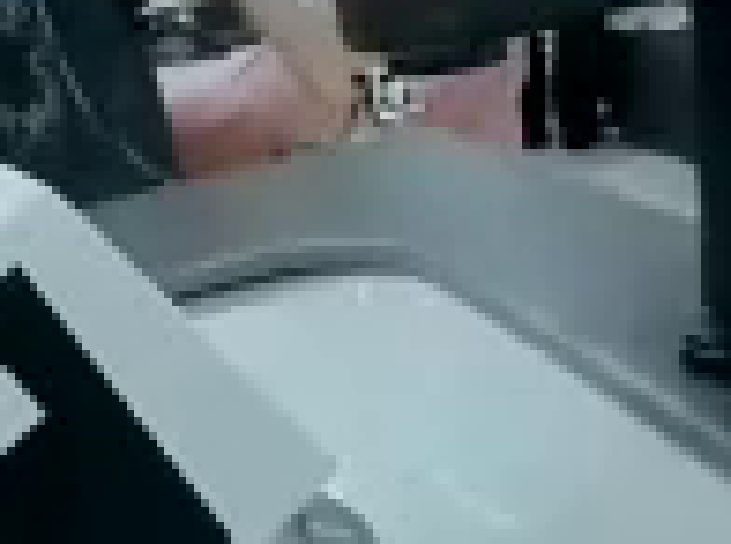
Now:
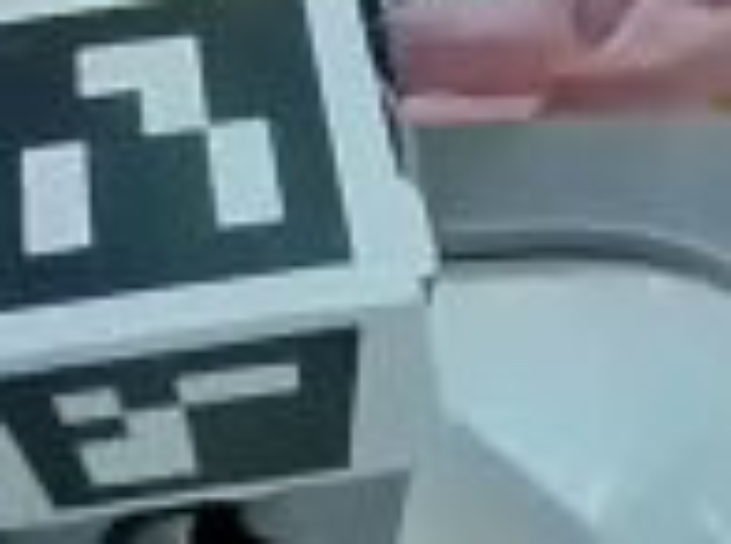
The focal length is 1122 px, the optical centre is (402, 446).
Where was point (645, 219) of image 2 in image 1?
[343, 230]
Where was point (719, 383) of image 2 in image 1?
[424, 357]
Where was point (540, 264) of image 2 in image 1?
[264, 288]
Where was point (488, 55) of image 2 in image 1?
[238, 127]
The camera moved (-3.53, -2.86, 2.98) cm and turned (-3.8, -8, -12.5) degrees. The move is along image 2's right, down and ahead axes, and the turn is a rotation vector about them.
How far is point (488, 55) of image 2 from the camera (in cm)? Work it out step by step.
Same point in image 1: (238, 127)
Lens distortion: too large to triangulate
Depth by eye ≈ 191.4 cm
